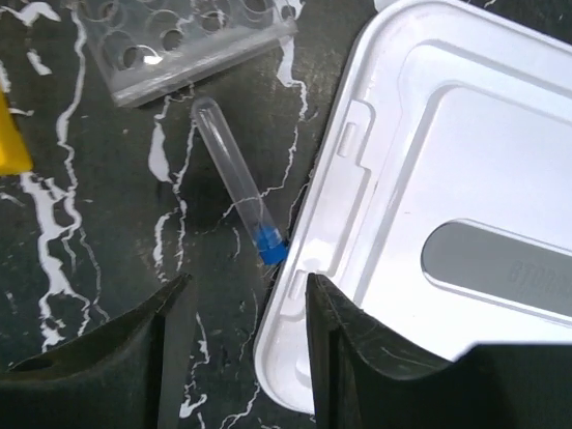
<question>How far away does the spot at pixel column 47, row 173 sit from the point where this was shot?</question>
<answer>about 205mm</answer>
<question>The spot at pixel column 140, row 53 closer than the spot at pixel column 403, row 236? True or false?</question>
<answer>true</answer>
<question>How far back from the lens is the spot at pixel column 139, row 1?</question>
<answer>about 180mm</answer>
